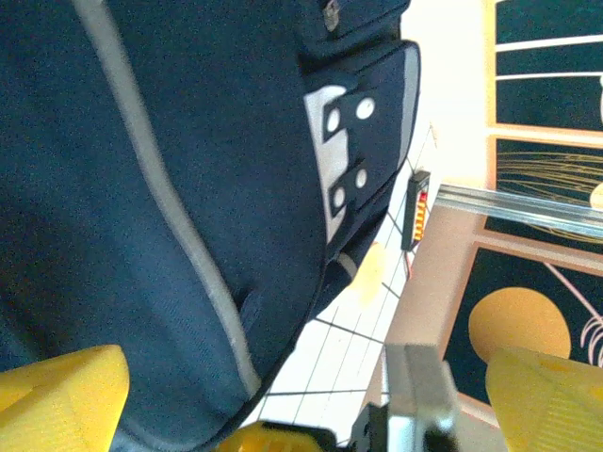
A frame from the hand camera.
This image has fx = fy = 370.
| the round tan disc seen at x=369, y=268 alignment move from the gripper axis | Right by 9.2 centimeters, down by 20.5 centimeters |
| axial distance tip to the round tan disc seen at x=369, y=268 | 36.5 centimeters |
